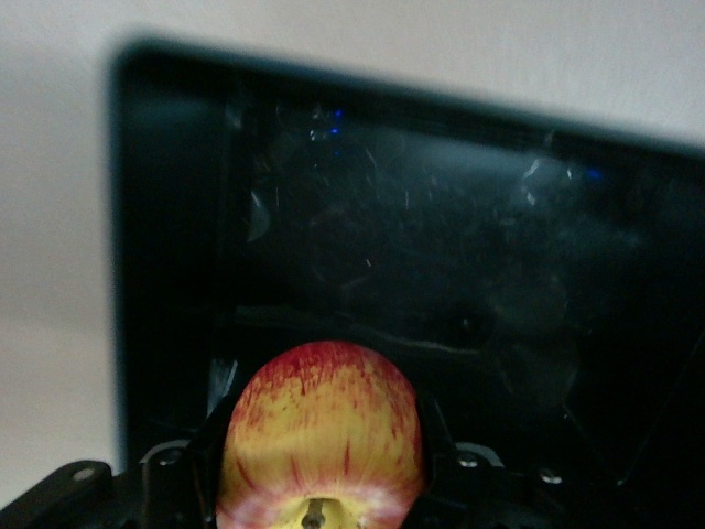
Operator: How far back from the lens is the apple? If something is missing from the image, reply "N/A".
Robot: 12.2 cm.
